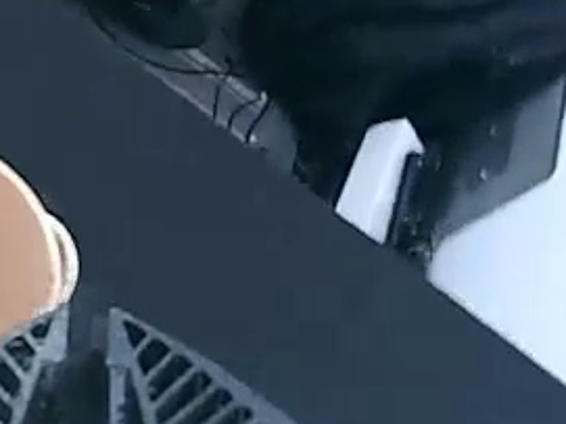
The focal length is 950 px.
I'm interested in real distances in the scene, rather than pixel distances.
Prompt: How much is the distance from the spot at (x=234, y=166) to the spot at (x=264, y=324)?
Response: Straight line: 8.7 cm.

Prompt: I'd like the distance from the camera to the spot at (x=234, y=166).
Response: Roughly 50.2 cm from the viewpoint.

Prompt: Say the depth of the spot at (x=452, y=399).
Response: I'd estimate 51.3 cm.

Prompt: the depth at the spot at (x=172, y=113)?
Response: Its depth is about 49.5 cm.

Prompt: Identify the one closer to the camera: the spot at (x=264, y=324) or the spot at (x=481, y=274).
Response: Looks like the spot at (x=264, y=324).

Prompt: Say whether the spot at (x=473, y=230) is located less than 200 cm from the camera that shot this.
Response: yes

